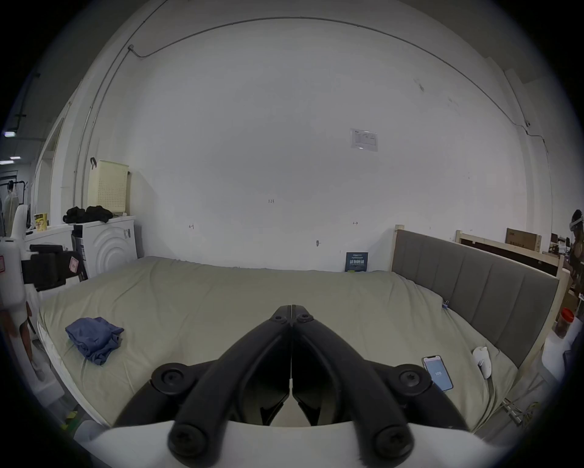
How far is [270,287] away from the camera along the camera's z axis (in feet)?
2.90

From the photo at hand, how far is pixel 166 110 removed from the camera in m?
1.09

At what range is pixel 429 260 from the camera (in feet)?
2.39

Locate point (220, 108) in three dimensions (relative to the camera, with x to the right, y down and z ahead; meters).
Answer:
(-0.584, -1.033, 1.093)

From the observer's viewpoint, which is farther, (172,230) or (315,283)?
(172,230)

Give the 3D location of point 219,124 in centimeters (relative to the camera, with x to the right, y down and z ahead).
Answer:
(-57.8, -86.8, 111.8)

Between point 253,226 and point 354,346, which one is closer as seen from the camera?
point 354,346

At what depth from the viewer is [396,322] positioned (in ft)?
1.76

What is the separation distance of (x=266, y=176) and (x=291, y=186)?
196 mm

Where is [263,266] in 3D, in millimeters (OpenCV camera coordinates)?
(-214, 240, 1264)

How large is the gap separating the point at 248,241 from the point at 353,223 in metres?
0.78

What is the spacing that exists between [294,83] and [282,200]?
3.250 ft

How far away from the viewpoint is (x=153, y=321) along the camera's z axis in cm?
45.1

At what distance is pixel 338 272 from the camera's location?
4.135 feet

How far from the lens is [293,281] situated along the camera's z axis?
98.4 cm

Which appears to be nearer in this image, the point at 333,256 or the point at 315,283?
the point at 315,283

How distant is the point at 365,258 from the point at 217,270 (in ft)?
3.53

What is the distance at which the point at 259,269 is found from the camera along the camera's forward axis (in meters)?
1.15

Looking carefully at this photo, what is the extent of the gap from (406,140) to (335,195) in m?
0.82

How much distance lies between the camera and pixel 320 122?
110.5cm

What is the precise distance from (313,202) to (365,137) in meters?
0.67

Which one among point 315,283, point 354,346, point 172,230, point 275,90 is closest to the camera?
point 354,346

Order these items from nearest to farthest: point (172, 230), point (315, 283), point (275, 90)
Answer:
point (315, 283) → point (275, 90) → point (172, 230)
